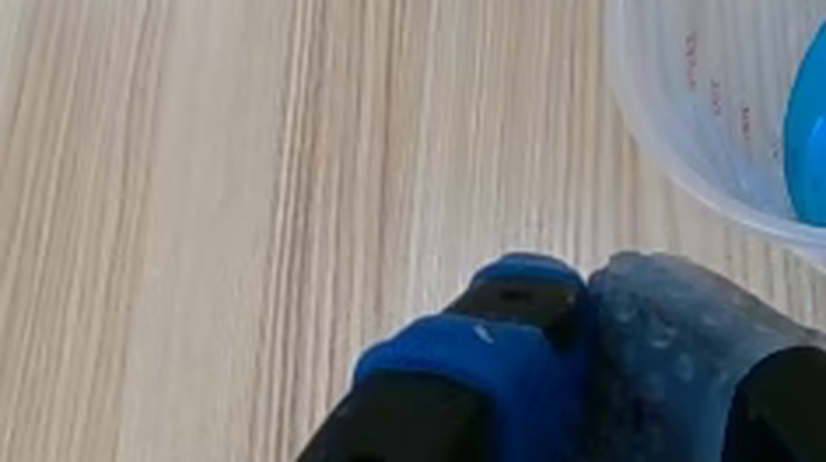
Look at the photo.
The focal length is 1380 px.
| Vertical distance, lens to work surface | 0.241 m. |
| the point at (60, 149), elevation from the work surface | 0.000 m. |
